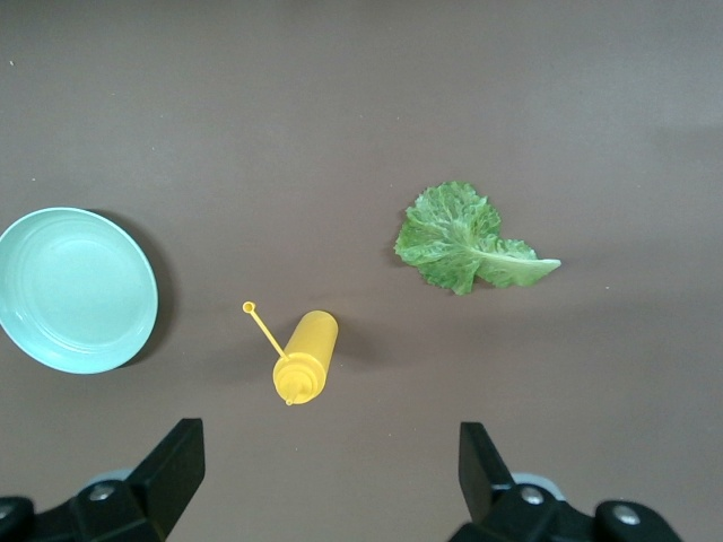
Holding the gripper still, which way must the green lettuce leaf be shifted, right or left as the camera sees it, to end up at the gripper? left
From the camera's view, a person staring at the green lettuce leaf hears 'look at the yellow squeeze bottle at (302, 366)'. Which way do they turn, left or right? left
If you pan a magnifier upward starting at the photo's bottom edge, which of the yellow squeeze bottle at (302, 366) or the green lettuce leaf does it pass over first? the yellow squeeze bottle
